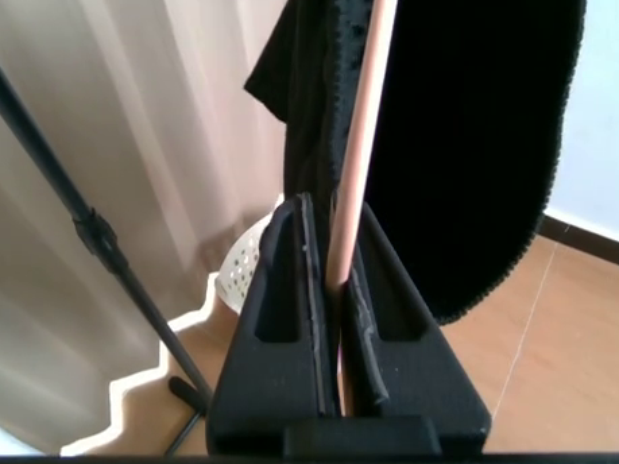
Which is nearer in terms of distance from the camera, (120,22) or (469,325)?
(120,22)

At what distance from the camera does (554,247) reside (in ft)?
4.930

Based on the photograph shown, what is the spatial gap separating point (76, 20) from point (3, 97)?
391mm

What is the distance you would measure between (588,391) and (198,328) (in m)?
1.081

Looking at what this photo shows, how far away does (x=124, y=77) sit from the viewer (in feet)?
2.463

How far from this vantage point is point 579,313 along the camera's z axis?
1.327 metres

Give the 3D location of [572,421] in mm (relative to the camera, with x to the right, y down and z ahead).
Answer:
(660, 477, 1140)

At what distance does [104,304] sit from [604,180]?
51.02 inches

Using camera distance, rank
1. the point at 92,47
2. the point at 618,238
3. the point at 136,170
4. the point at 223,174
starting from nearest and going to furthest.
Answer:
the point at 92,47 → the point at 136,170 → the point at 223,174 → the point at 618,238

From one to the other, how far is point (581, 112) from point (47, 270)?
1261 mm

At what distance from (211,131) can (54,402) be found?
0.664m

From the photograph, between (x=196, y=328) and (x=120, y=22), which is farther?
(x=196, y=328)

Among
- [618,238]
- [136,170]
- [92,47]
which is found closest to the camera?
[92,47]

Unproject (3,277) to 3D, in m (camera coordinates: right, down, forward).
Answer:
(-0.524, 0.077, 0.728)

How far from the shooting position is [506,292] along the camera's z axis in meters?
1.392

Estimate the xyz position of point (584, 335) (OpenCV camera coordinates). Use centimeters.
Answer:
(77.8, 29.3, 128.6)

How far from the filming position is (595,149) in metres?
1.177

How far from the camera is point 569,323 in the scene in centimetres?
131.0

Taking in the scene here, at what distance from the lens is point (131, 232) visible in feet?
3.127

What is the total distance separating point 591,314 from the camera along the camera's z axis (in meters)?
1.325

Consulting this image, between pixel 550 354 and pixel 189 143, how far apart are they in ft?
3.657

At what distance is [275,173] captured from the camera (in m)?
1.414

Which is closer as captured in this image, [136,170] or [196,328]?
[136,170]
